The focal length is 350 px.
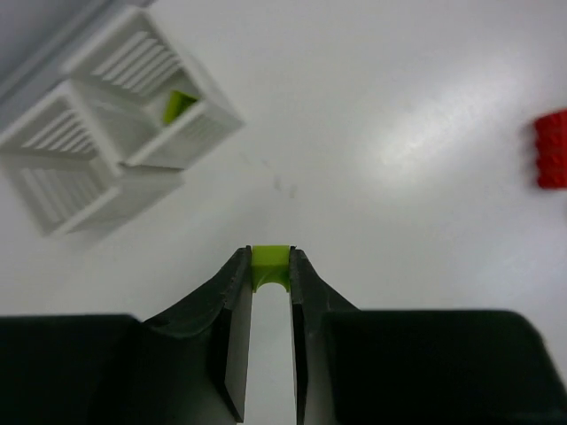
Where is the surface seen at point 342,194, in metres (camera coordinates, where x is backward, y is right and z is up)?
(-0.324, 0.052, 0.017)

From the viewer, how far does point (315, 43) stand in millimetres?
318

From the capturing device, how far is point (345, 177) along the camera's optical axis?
12.70 inches

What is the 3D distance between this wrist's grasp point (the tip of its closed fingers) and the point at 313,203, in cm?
18.4

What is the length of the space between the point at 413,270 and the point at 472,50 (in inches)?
7.94

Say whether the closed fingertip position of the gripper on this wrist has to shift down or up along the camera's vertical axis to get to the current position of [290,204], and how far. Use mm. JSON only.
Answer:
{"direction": "up", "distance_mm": 27}

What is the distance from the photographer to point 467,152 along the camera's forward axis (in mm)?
307

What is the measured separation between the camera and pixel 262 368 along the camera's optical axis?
347mm

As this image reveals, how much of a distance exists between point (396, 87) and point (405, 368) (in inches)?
12.61

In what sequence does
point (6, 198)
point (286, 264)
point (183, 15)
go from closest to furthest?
1. point (286, 264)
2. point (183, 15)
3. point (6, 198)

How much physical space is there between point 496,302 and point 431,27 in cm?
25.3

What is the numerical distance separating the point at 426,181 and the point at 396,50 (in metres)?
0.12

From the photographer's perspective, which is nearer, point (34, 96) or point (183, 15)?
point (183, 15)

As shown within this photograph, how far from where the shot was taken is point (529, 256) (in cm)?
30.6

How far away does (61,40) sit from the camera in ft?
1.21

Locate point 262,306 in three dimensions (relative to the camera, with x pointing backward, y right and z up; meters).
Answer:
(-0.342, -0.024, -0.093)

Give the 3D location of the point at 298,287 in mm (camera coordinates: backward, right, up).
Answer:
(-98, 3, -21)

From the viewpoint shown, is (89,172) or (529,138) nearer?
(529,138)

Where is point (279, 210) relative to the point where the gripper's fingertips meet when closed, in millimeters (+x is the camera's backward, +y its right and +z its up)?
(-184, 0, 21)

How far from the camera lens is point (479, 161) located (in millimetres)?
306

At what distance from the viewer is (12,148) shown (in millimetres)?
261

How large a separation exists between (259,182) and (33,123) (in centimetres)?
18.3

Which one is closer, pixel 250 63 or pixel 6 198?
pixel 250 63

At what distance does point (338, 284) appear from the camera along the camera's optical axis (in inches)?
13.01

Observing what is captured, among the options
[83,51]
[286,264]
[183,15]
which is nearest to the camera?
[286,264]

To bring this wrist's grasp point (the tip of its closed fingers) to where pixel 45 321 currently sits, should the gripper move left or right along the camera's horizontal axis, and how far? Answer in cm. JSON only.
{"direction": "left", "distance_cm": 1.7}

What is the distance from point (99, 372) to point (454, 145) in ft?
1.09
